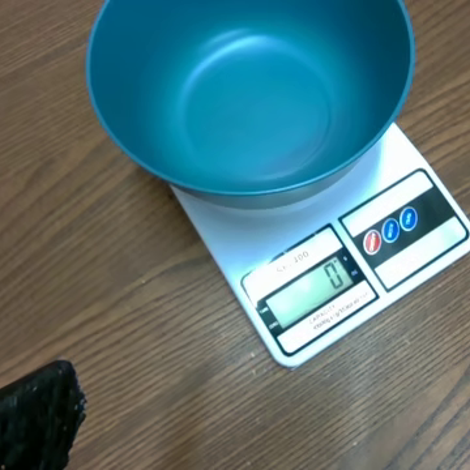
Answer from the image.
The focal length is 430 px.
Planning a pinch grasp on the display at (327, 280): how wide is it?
0.8 in
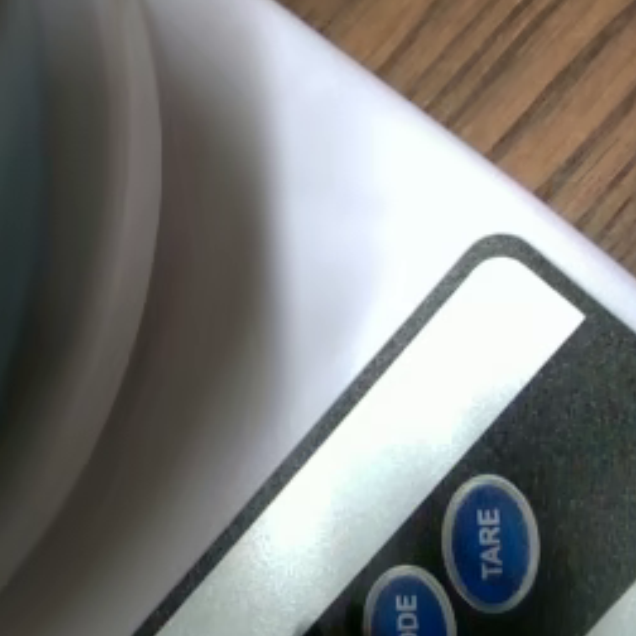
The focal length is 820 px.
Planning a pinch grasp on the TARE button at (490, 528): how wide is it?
0.4 in
